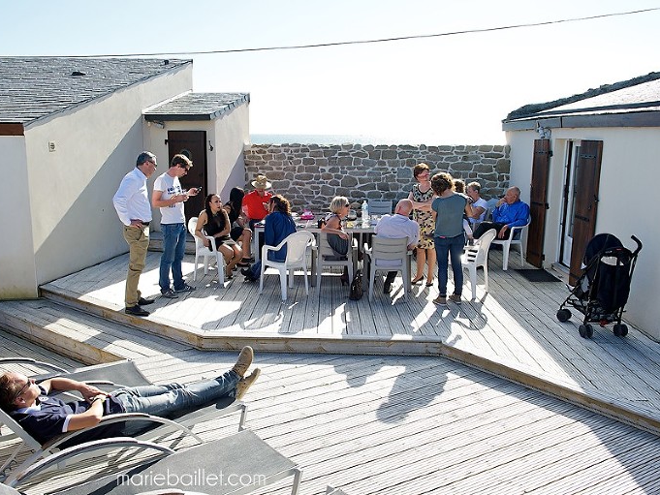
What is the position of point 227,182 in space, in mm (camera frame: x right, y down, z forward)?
(-1794, -1133, 10328)

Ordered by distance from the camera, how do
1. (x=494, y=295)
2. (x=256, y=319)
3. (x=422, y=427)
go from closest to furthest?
(x=422, y=427) → (x=256, y=319) → (x=494, y=295)

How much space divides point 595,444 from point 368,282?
367cm

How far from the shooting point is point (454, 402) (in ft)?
14.6

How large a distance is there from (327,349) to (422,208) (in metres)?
2.38

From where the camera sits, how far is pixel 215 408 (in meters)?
3.73

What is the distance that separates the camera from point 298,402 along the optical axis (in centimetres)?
441

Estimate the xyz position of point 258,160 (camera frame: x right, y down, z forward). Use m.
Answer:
(-1.37, -1.66, 11.28)

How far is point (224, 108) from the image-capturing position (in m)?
10.0

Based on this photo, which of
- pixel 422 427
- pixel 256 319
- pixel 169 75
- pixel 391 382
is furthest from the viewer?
pixel 169 75

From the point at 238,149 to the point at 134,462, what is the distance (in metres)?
8.11

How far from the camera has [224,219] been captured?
7.45 meters

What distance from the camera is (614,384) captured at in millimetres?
4508

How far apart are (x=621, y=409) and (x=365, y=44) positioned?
10.5 metres

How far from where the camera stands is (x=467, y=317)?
614 centimetres

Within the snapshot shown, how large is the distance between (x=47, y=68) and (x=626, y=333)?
31.7 ft

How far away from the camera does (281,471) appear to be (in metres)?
2.95

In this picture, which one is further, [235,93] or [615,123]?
[235,93]

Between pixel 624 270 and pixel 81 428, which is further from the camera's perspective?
pixel 624 270

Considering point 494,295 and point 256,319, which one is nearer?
point 256,319

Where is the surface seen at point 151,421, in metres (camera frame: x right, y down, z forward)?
(-1.04, 1.02, 3.45)

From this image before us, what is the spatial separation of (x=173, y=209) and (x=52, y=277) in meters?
2.35

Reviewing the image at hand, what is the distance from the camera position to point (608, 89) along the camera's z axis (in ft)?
33.4
